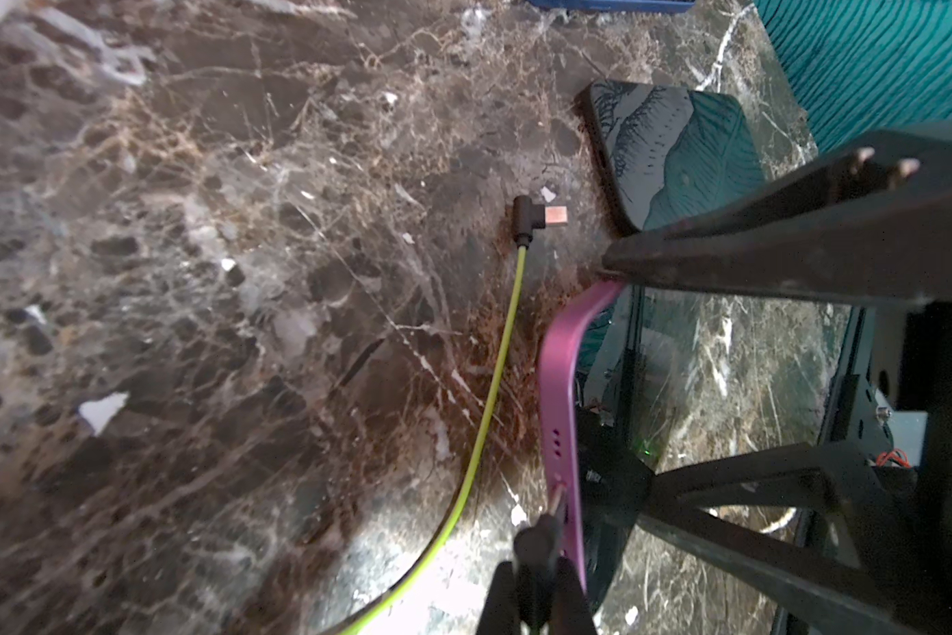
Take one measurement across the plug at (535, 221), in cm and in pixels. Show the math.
True span ≈ 2.1 cm
Edge pixels: (512, 221), (567, 221)
Span in the image = 567 - 512 = 55 px
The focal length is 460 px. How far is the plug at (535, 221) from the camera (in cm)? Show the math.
Distance = focal length × true span / span in the image = 460 × 2.1 / 55 = 17.6 cm
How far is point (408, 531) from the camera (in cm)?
13.1
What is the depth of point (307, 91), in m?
0.136
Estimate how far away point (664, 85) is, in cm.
26.5
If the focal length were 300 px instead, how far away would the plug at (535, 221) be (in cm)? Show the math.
Distance = focal length × true span / span in the image = 300 × 2.1 / 55 = 11.5 cm
